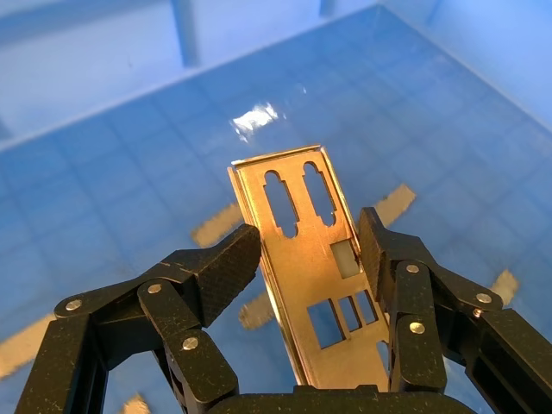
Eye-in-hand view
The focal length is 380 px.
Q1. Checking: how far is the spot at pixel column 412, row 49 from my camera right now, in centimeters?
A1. 30 cm

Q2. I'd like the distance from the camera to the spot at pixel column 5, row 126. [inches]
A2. 9 in

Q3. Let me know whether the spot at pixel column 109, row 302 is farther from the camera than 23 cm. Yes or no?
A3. no

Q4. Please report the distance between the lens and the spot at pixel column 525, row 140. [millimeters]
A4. 260 mm

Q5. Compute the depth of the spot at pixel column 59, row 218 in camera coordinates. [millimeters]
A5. 208 mm

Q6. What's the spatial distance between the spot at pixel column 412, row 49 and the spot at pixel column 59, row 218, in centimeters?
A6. 28 cm

